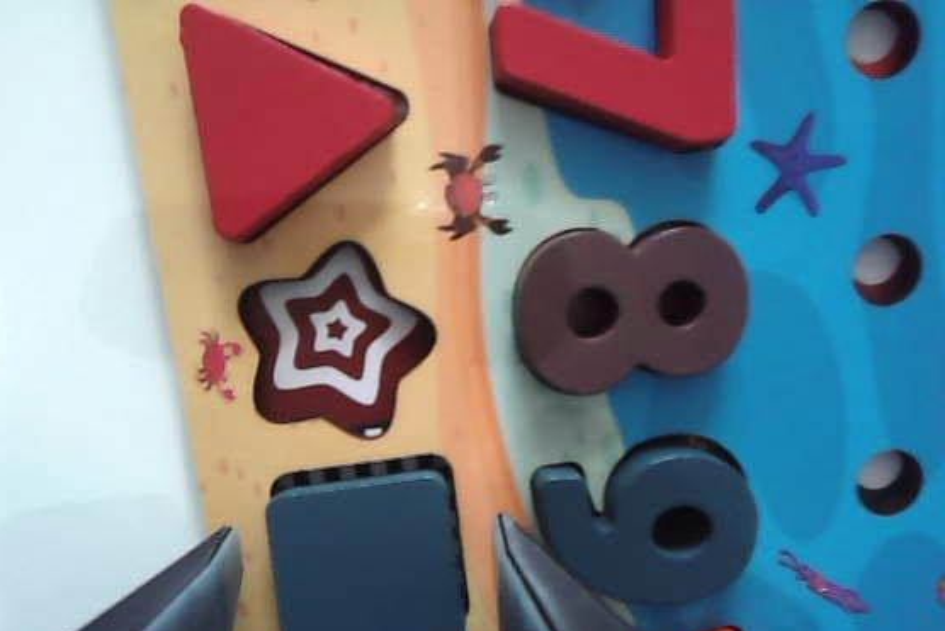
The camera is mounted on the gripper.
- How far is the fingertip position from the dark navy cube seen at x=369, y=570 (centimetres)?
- about 0.5 centimeters
